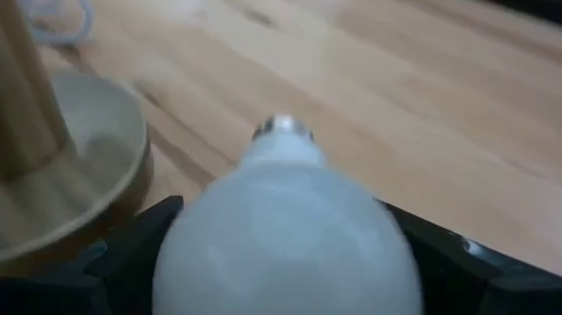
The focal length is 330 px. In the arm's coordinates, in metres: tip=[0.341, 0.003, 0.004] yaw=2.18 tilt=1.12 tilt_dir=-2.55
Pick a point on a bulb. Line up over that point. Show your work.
Bulb: pixel (285, 258)
Spot straight below the gripper: (271, 233)
Error right in the picture ≈ -0.003 m
Error up in the picture ≈ -0.033 m
Picture right, in the arm's axes = (cos(yaw), sin(yaw)) = (cos(2.18), sin(2.18)) = (-0.572, 0.820)
Picture up, in the arm's axes = (-sin(yaw), cos(yaw)) = (-0.820, -0.572)
Move = error right × picture right + error up × picture up = -0.003 × (-0.572, 0.820) + (-0.033) × (-0.820, -0.572) = (0.029, 0.016) m
New position = tip + move = (0.341, 0.003) + (0.029, 0.016) = (0.370, 0.019) m
Distance to move = √(0.029² + 0.016²) = 0.033 m
Lined up before moving (within 0.02 m)? 0.033 ≥ 0.02, so no
